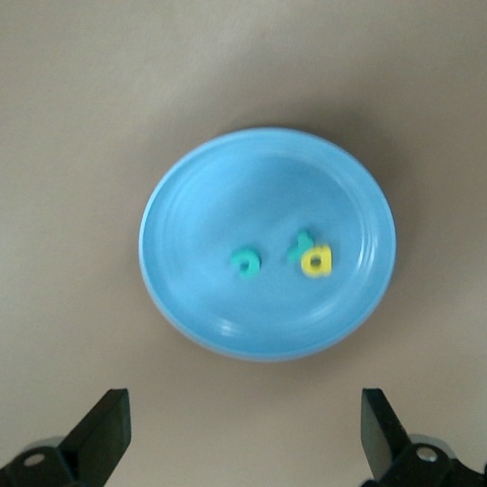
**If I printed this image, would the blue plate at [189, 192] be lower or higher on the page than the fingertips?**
higher

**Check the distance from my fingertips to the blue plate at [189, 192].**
~0.175 m

